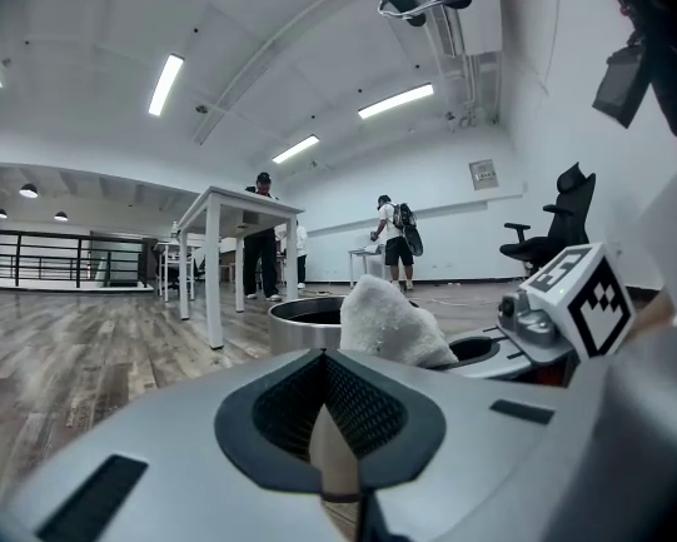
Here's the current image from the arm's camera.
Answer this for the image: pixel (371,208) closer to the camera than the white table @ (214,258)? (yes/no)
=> no
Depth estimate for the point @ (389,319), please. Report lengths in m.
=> 0.14 m
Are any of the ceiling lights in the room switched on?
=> Yes, several long ceiling lights are lit.
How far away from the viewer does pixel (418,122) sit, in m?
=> 3.04 m
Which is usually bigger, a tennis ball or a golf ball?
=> A tennis ball
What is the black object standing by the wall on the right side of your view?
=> It is a black office chair with armrests and a headrest.
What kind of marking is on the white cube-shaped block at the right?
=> Black-and-white square marker patterns
